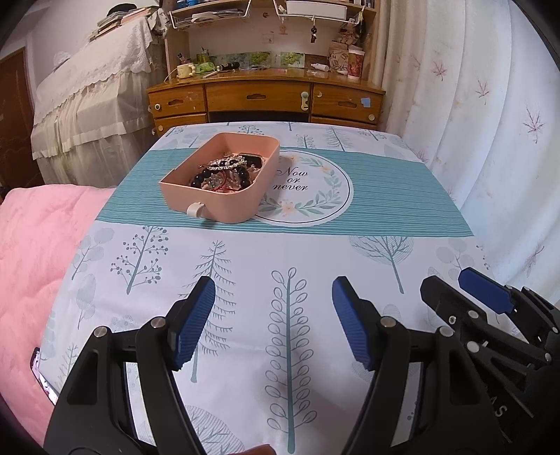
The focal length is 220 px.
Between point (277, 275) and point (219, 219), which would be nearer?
point (277, 275)

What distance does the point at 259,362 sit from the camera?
160 mm

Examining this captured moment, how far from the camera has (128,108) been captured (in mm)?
852

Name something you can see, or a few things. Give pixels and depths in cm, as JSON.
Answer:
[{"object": "tablecloth", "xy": [287, 252], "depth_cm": 24.6}, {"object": "pink tray", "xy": [224, 207], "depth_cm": 25.4}]

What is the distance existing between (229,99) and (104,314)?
976 millimetres

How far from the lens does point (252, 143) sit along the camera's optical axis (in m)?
0.378

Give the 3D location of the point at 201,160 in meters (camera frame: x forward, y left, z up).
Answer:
(0.337, 0.124, 0.102)

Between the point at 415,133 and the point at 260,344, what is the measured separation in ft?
2.540

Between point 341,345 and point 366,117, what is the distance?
100.1 cm

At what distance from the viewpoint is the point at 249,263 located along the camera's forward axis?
234mm

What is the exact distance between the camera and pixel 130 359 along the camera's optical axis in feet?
0.194

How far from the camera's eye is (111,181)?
115.0 centimetres

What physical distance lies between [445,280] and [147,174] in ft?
1.733

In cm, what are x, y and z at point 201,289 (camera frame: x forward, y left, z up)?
(10.1, 3.7, -3.5)

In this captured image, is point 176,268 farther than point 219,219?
No

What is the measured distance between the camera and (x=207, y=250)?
24.5cm

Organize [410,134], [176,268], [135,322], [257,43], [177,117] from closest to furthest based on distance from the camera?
[135,322]
[176,268]
[410,134]
[177,117]
[257,43]

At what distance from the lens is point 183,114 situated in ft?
3.065
